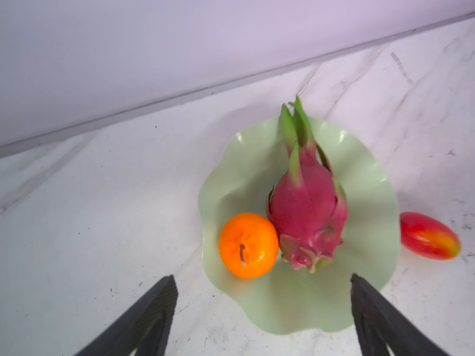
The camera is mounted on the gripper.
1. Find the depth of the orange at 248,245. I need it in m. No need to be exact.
~0.19m
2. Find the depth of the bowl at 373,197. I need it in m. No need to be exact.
~0.25m
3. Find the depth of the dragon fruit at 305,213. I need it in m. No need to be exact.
~0.20m
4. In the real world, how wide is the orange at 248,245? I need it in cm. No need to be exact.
~6cm
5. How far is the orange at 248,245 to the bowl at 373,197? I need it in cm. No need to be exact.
~16cm
